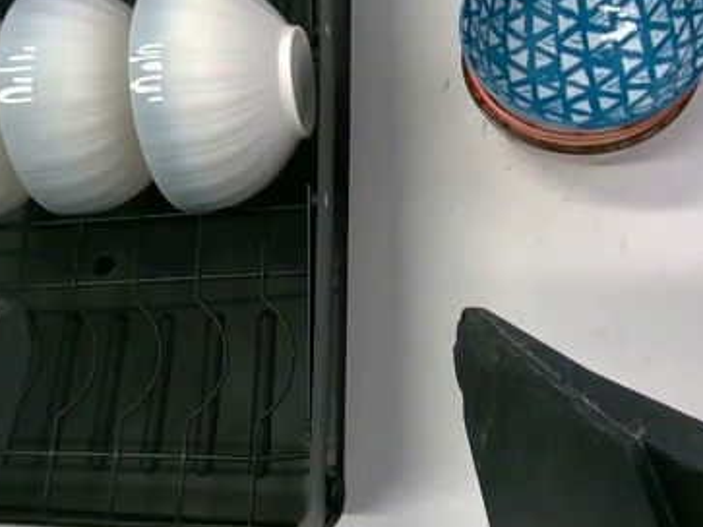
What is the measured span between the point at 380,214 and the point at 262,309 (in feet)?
0.303

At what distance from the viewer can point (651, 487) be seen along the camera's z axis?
3.06 inches

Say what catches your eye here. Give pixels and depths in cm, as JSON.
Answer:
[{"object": "blue bowls", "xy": [591, 24], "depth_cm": 42.3}, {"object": "rack", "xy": [132, 407], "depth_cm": 40.2}]

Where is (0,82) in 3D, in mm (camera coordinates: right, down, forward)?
(-161, -83, 330)

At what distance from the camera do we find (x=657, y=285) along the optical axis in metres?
0.422

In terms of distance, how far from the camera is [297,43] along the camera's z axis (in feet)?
1.177

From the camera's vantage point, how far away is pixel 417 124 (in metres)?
0.468

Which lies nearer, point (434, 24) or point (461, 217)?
point (461, 217)

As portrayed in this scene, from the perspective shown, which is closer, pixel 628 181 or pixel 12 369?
pixel 12 369

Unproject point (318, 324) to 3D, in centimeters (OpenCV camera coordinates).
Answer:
(-1.6, 2.7, 34.6)

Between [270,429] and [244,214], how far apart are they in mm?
122

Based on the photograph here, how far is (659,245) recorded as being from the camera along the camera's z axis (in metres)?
0.428

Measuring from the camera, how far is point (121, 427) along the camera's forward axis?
15.95 inches

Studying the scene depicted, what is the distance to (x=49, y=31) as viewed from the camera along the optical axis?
334 millimetres

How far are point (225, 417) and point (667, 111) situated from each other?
10.49 inches

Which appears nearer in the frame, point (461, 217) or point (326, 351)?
point (326, 351)

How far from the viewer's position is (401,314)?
43.5 centimetres

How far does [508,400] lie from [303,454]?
0.901 feet
